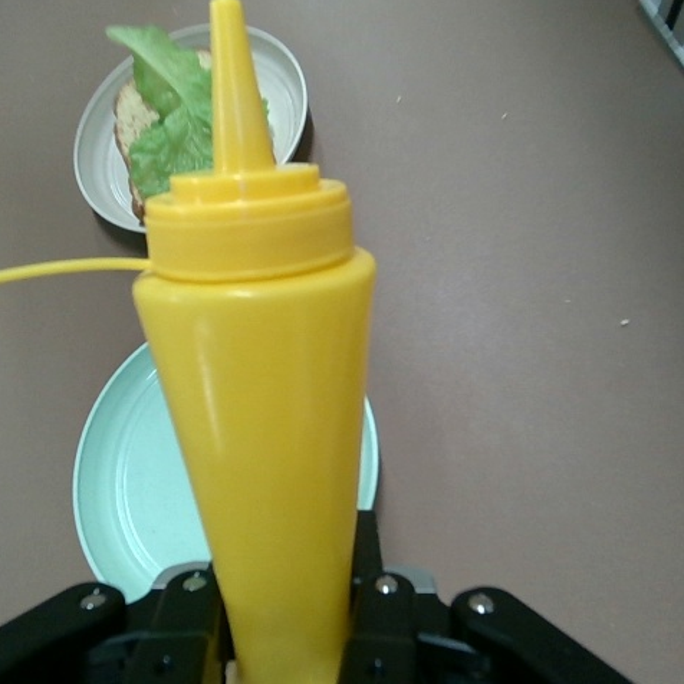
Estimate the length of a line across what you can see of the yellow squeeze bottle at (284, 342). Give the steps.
True size: about 3.7 cm
Endpoints: (145, 332), (367, 348)
Size in the image = sqrt((367 - 145)^2 + (348 - 332)^2) = 223 px
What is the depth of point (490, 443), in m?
0.333
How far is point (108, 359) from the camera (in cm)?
40.8
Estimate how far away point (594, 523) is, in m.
0.308
